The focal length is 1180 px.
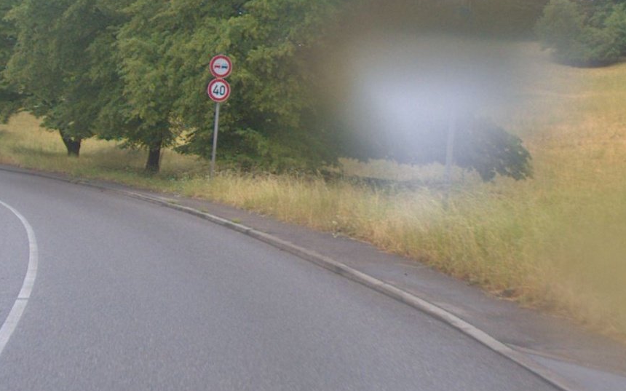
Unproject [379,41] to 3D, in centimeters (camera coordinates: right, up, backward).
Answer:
(206, 456, -3649)

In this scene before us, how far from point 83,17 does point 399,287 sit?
34088mm

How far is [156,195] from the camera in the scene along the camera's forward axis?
31.9m

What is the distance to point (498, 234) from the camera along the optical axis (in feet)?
46.7

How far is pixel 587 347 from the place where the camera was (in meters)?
9.64

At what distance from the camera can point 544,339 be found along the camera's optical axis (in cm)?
998

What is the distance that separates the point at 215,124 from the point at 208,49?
2215 millimetres

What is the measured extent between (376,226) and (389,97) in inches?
666

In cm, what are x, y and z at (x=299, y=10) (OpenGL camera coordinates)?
(-39, 522, -3468)

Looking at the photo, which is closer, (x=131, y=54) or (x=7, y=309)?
(x=7, y=309)

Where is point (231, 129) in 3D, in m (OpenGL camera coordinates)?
(-2.47, 1.91, -35.32)

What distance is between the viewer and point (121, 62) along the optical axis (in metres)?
43.4

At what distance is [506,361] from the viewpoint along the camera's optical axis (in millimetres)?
8718

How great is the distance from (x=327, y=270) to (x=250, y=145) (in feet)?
67.9

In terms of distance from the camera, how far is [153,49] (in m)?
37.6

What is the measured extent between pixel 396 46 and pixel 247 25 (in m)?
4.86

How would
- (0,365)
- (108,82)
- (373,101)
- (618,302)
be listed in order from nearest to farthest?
(0,365)
(618,302)
(373,101)
(108,82)

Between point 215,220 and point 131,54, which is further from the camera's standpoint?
point 131,54

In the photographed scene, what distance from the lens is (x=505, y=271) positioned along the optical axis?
13.3 meters

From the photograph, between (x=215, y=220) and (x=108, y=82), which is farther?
(x=108, y=82)

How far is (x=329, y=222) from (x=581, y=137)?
47.3 m

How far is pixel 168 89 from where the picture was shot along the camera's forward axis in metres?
36.2

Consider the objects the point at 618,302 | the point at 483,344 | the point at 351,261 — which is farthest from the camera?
the point at 351,261
